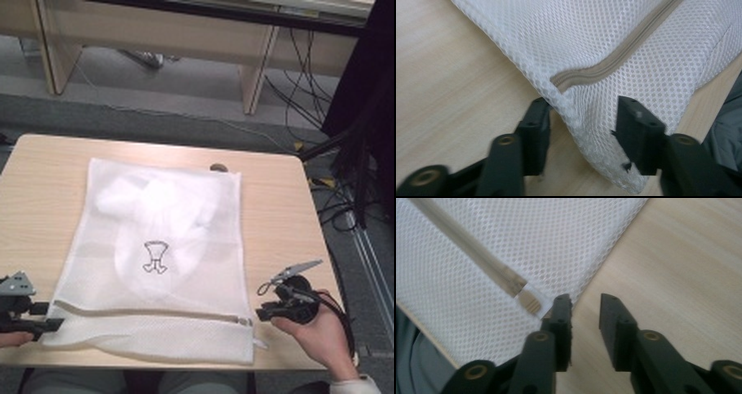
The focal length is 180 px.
Straight-line distance, the table near [681, 259] to the surface at [535, 310]: twelve centimetres.
The photo places the table near [681, 259] at a depth of fourteen centimetres.
In this image, the depth of the surface at [642, 277] is roughly fourteen centimetres.
The depth of the surface at [710, 207] is fourteen centimetres.
The camera is separated from the surface at [668, 252] by fourteen centimetres.
Looking at the surface at [473, 273] and the surface at [535, 310], the one further back is the surface at [473, 273].
The surface at [685, 285] is at a depth of fourteen centimetres.
The Euclidean distance from the surface at [687, 319] to the surface at [642, 277] measures five centimetres.
